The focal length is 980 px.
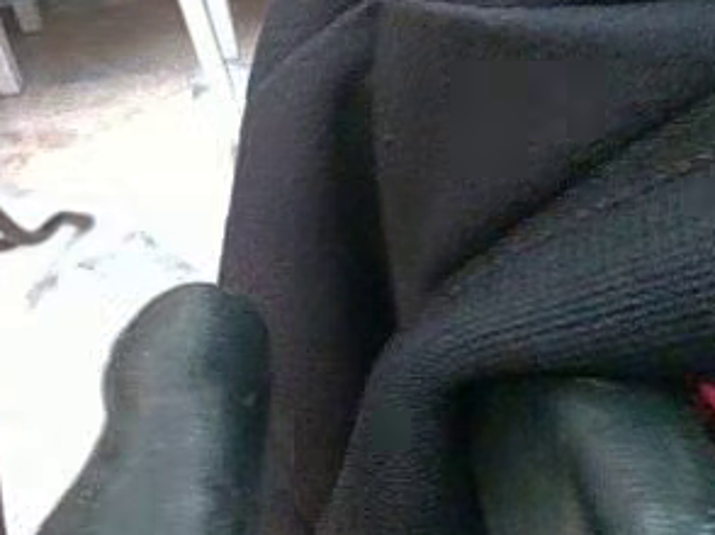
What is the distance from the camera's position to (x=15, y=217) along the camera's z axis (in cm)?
142.2

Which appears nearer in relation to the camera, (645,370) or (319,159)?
(645,370)

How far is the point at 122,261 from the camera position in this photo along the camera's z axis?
1322 millimetres

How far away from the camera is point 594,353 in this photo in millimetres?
75

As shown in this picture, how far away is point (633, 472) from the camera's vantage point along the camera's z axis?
0.065 meters

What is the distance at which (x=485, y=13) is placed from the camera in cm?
8.9

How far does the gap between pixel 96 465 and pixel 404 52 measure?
0.051 meters

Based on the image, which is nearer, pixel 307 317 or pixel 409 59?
pixel 409 59

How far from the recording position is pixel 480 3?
0.299 feet

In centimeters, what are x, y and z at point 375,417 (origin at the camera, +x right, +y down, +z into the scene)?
(0.2, 1.5, 9.4)

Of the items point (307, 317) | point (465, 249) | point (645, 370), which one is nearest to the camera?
point (645, 370)

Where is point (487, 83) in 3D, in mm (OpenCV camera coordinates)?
(12, -16, 89)

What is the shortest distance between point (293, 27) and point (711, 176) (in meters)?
0.058

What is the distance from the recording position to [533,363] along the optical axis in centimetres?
7.8

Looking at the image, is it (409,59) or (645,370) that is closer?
(645,370)

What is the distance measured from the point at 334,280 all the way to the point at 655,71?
0.051 meters

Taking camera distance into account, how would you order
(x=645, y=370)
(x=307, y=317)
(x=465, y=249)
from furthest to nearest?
(x=307, y=317)
(x=465, y=249)
(x=645, y=370)

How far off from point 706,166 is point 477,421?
1.15 inches

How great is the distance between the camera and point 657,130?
81 millimetres

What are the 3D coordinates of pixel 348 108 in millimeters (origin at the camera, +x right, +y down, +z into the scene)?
(-1, -18, 110)

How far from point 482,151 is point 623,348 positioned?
1.03 inches

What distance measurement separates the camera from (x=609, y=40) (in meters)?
0.080
